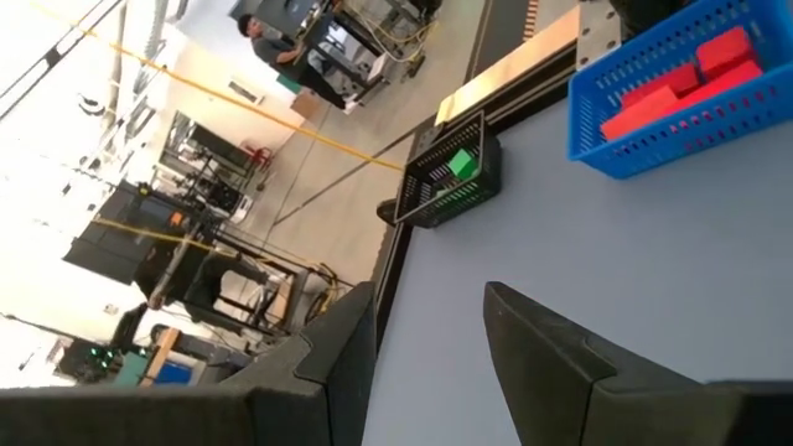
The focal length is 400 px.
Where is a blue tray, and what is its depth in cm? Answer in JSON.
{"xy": [750, 107], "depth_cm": 26.4}
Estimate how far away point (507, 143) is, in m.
0.527
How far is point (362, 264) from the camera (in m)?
2.709
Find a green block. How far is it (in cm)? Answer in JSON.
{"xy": [461, 165], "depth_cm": 51.8}
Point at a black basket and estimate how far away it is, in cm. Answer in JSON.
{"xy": [425, 208], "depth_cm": 51.8}
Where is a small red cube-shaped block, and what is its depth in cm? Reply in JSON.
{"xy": [722, 53], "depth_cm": 29.9}
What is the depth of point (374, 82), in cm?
463.1
